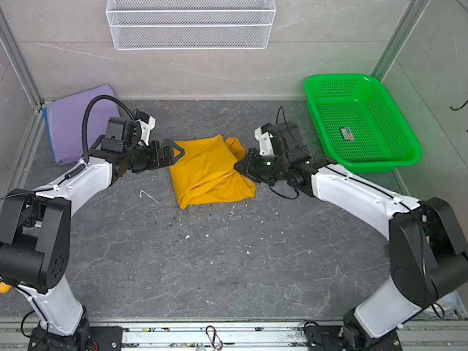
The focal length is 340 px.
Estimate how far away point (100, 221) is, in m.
0.939
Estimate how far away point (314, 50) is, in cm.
110.8
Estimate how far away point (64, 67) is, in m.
1.153
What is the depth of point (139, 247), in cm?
89.7
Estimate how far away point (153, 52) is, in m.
1.118
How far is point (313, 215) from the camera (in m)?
0.954
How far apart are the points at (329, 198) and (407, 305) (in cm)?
19.0
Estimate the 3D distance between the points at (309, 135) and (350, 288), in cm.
47.6
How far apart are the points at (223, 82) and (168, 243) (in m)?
0.587
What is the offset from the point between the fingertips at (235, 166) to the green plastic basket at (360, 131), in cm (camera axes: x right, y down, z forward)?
44.8, -9.1, 23.1
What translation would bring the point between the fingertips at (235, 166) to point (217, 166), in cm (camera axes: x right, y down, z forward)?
-3.8, 1.1, 9.9
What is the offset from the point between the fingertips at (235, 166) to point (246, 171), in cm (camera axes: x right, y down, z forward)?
0.9, -0.2, -11.1
